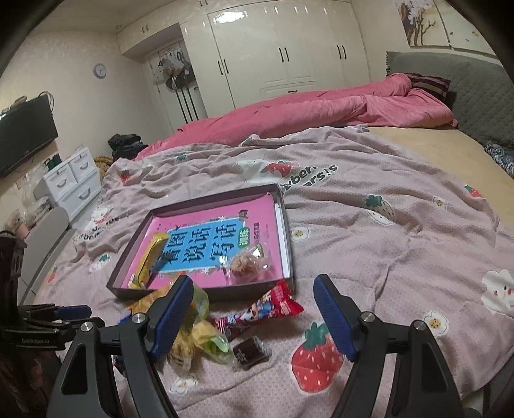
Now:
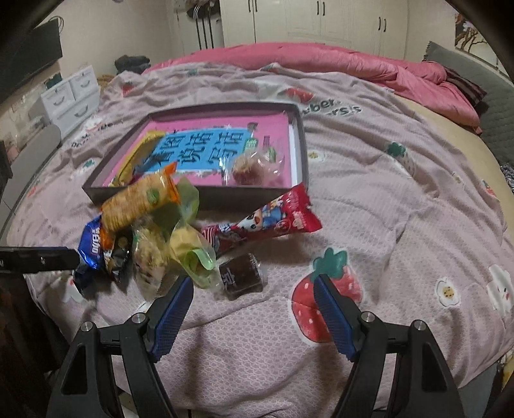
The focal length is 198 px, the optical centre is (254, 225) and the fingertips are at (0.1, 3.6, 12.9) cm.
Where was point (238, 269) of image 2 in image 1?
[247, 349]
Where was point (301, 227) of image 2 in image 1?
[287, 313]
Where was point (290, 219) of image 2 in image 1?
[278, 309]
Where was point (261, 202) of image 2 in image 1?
[257, 294]
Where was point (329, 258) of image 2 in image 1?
[315, 330]
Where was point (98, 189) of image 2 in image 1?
[122, 290]
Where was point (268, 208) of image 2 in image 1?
[261, 302]
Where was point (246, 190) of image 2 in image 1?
[244, 286]
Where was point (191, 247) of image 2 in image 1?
[209, 337]
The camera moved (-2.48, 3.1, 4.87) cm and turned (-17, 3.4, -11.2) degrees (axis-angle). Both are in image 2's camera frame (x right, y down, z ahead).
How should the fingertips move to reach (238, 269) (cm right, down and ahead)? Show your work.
In image 1: (247, 349)
Lens distortion: too large to triangulate
Depth ≈ 14.2 cm
Right of the camera = (x − centre x) × depth / focal length = (238 − 254) × 14.2 / 198 = -1.1 cm
Down from the camera = (y − centre y) × depth / focal length = (269 − 225) × 14.2 / 198 = 3.2 cm
From the fingertips = (right, down, depth) − fingertips = (-1.1, 3.2, 14.2) − (0.1, 3.6, 12.9) = (-1.2, -0.4, 1.3) cm
Between the fingers? maybe
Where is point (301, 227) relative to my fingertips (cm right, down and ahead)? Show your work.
In image 1: (287, 313)
Lens distortion: small
Without the rotation = (287, 313) rotated by (17, -3.4, 11.2) degrees = (262, 252)
Parallax in x = 262 − 301 = -39 px
Pixels from centre = 262 − 254 = 8 px
Depth = (focal length × move right − pixels from centre × move ahead) / parallax = (198 × (-2.48) − 8 × 4.87) / (-39) = (-491.04 − 38.96) / (-39) = -530 / (-39) = 13.6 cm
Right of the camera = (x − centre x) × depth / focal length = (301 − 254) × 13.6 / 198 = 3.2 cm
Down from the camera = (y − centre y) × depth / focal length = (227 − 225) × 13.6 / 198 = 0.1 cm
From the fingertips = (right, down, depth) − fingertips = (3.2, 0.1, 13.6) − (0.1, 3.6, 12.9) = (3.1, -3.5, 0.7) cm
Between the fingers? no
